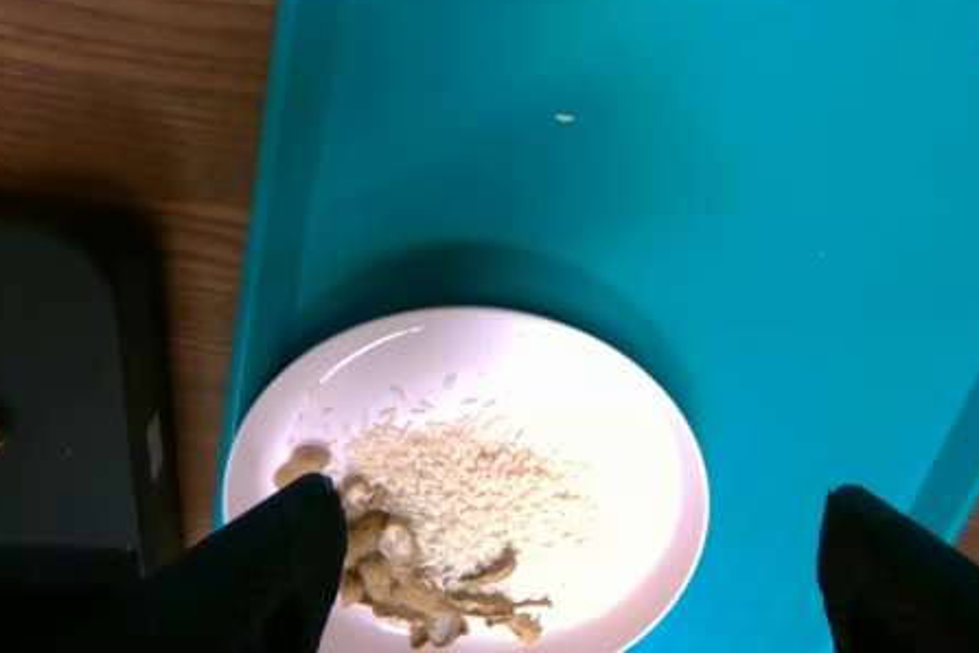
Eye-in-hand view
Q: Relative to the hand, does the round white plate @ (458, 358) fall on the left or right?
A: left
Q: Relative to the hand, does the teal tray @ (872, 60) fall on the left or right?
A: right
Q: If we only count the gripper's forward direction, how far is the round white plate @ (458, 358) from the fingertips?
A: 15.0 centimetres
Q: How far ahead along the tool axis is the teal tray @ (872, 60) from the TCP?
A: 17.9 centimetres
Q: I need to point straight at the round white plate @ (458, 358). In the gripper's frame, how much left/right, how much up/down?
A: left 4.6 centimetres; down 7.6 centimetres
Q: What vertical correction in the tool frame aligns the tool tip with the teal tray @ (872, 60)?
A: up 2.7 centimetres
